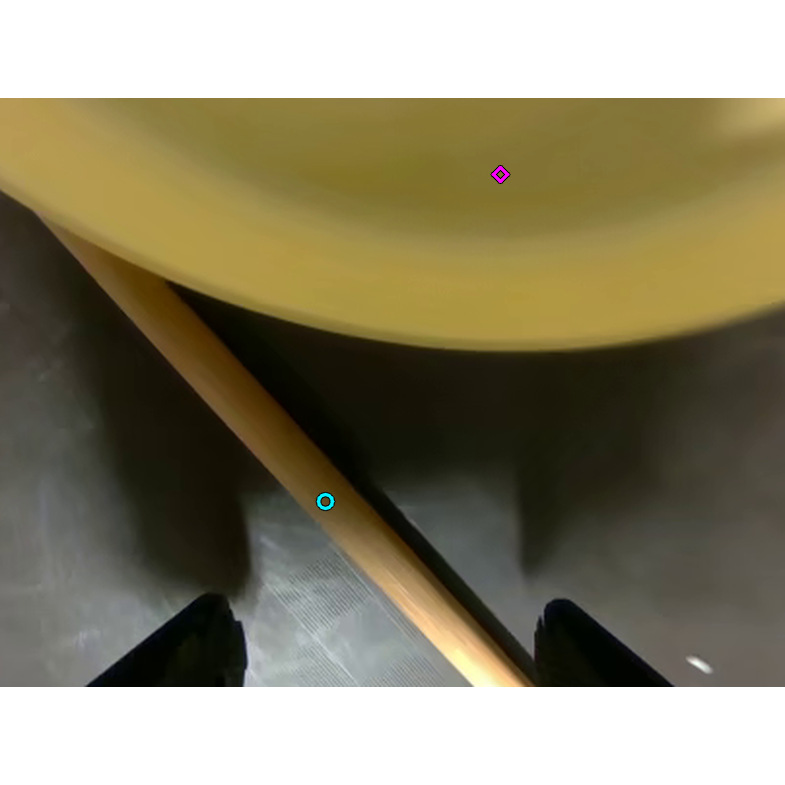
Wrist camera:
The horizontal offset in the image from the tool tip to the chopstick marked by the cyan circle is 1 cm left.
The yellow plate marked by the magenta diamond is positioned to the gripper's right.
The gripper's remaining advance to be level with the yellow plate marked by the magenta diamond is 2 cm.
